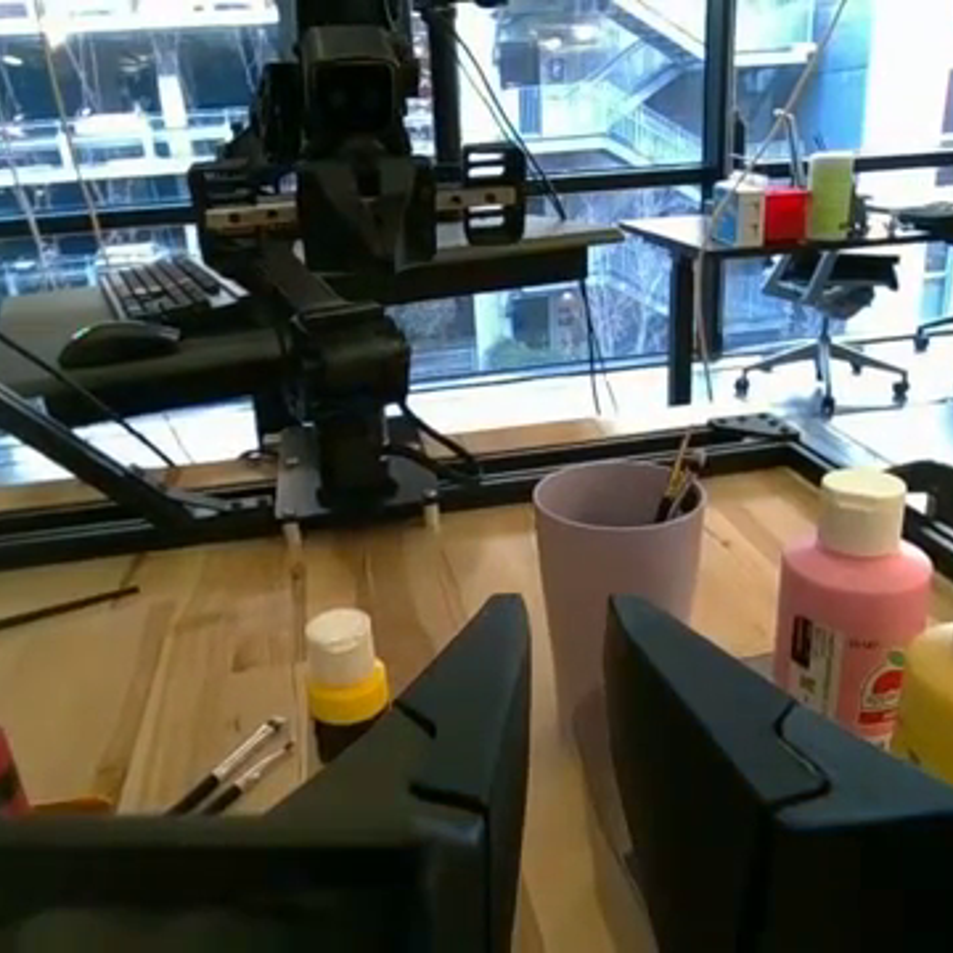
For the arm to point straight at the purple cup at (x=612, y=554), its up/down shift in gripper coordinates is 3.8 in down.
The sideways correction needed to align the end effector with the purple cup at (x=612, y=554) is 1.4 in right.
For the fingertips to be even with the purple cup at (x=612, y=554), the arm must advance 8.7 in.
